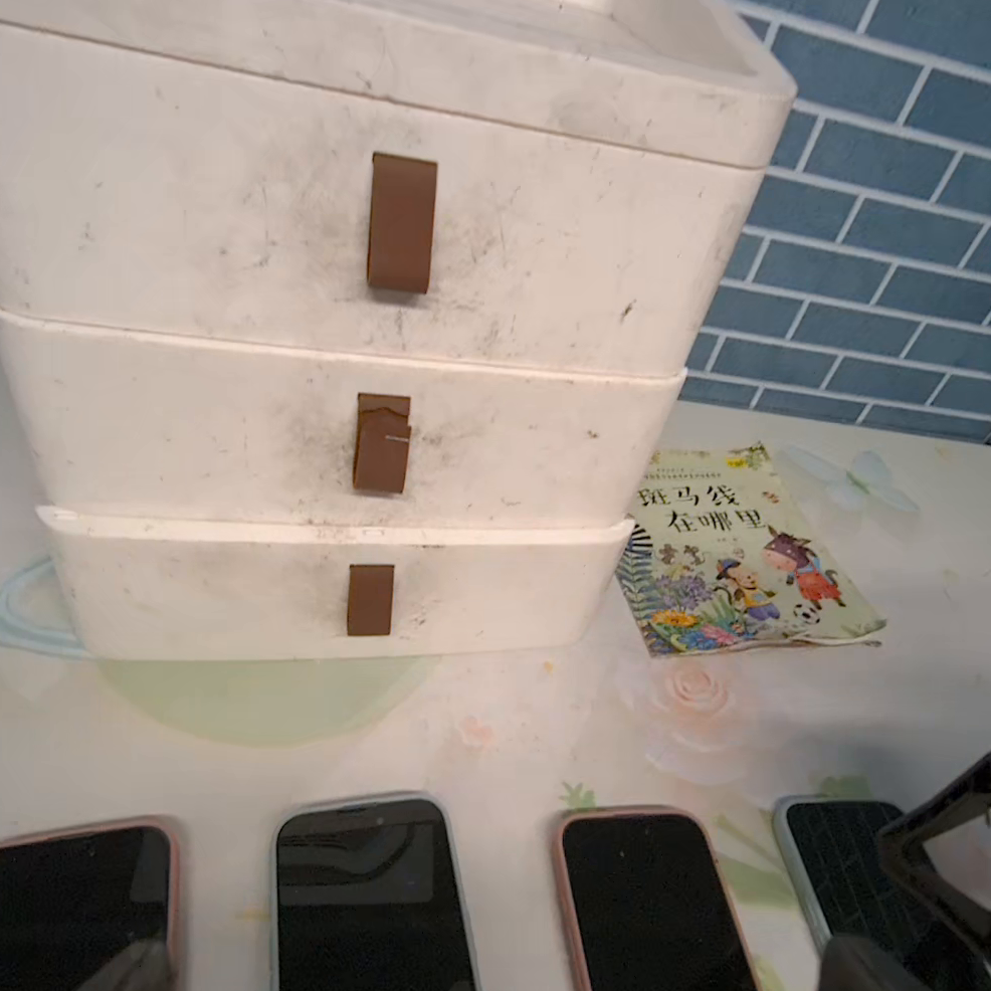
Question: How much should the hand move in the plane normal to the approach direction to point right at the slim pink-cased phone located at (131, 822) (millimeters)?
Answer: Left 140 millimeters, down 111 millimeters

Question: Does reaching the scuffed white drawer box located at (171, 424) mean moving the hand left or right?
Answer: Left

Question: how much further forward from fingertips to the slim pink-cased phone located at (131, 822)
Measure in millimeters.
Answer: 130 millimeters

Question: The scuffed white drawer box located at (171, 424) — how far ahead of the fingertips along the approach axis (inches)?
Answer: 7.4 inches

